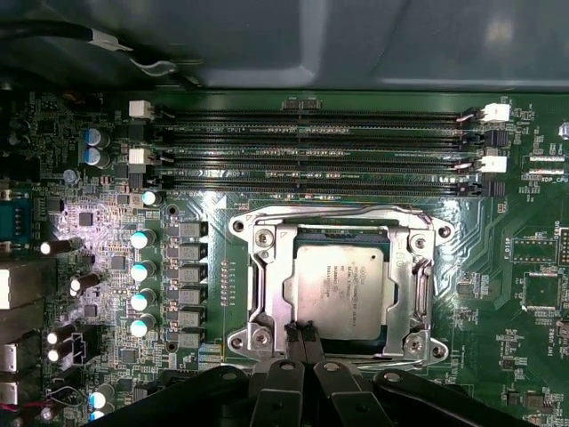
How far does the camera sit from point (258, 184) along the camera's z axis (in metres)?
0.163

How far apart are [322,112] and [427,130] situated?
0.155 feet

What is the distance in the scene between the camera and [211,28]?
0.117 m

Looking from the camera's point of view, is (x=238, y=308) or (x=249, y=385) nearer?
(x=249, y=385)

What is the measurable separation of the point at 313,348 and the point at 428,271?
6.2cm

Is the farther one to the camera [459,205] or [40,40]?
[459,205]

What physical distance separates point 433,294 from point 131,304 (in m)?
0.144

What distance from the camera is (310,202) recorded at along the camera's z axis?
0.532 ft

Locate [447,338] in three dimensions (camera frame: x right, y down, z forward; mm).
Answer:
(77, 55, 162)

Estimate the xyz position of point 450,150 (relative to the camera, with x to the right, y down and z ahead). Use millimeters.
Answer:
(74, -31, 155)

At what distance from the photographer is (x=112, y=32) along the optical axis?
121mm

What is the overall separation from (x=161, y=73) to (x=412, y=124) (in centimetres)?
11.1

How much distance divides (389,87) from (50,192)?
0.168 meters

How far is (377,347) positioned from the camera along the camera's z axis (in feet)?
0.523

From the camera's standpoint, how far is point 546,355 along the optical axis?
0.525 feet

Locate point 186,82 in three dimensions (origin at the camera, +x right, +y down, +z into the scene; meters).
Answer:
(-0.044, -0.063, 0.160)

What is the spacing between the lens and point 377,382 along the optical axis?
103 mm

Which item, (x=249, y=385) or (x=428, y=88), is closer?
(x=249, y=385)

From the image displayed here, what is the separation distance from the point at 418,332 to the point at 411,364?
0.016 meters

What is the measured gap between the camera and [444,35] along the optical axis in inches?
4.31

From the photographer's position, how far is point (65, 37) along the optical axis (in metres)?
0.114
